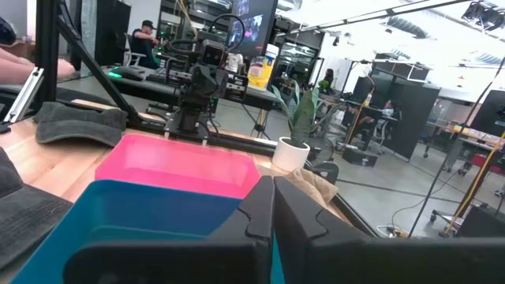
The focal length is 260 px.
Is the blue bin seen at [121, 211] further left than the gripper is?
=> yes
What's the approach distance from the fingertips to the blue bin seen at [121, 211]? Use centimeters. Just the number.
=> 19.0
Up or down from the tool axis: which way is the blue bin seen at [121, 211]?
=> down
